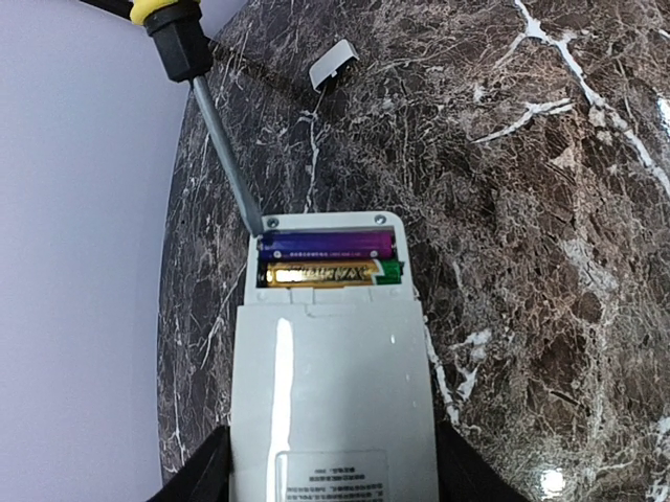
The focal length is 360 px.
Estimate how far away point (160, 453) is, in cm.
48.3
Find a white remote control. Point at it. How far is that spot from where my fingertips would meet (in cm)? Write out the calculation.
Where the fingertips would meet: pixel (335, 442), depth: about 9.2 cm
White remote control: pixel (330, 388), depth: about 9.0 cm
Ahead = object depth - fingertip depth = 9.0 - 9.2 = -0.2 cm
Right of the fingertips: about -0.1 cm
Down from the fingertips: about -1.8 cm
Total distance = sqrt(ahead^2 + right^2 + down^2) = sqrt((-0.2)^2 + (-0.1)^2 + (-1.8)^2) = 1.8 cm
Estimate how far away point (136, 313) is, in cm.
54.7
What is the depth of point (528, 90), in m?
0.191
